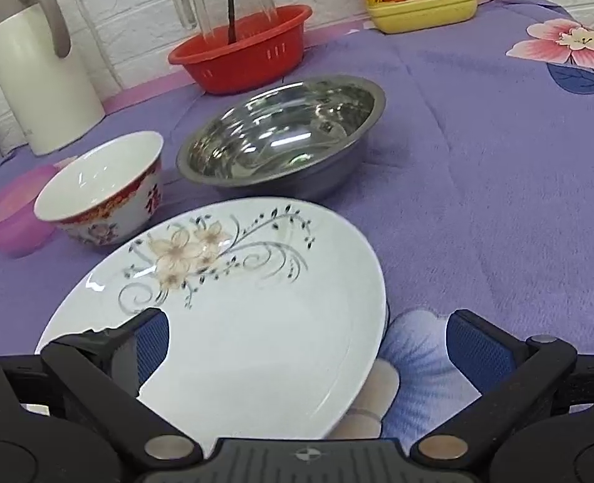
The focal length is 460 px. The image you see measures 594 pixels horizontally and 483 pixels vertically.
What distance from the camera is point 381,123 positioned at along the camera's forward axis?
1.143ft

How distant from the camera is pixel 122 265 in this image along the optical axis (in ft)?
0.848

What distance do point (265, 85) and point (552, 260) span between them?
39.9 centimetres

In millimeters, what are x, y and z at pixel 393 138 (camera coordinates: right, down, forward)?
(69, -74, 327)

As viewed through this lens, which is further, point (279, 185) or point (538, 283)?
point (279, 185)

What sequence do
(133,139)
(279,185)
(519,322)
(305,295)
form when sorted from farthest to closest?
(133,139) > (279,185) > (305,295) > (519,322)

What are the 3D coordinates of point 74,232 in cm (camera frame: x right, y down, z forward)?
(-15.3, -0.4, 29.7)

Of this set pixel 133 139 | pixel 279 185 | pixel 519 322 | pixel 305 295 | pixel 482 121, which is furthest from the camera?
pixel 133 139

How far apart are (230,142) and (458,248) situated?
7.29 inches

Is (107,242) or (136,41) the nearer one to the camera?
(107,242)

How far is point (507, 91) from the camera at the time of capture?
1.068 ft

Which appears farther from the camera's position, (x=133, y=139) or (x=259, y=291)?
(x=133, y=139)

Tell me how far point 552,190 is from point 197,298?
20.3 cm

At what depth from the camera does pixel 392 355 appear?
189mm

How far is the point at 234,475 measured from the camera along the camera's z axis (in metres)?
0.054

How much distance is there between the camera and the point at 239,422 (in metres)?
0.184

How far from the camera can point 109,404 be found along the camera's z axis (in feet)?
0.224

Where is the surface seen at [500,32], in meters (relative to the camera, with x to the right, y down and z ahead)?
(0.223, -0.225, 0.440)

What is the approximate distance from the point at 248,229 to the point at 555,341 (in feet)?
0.630

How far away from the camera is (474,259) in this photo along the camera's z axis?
0.702 feet

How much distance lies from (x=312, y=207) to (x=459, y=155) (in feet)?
0.368

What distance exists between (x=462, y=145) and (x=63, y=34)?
50.8 cm

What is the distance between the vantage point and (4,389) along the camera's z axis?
2.59 inches
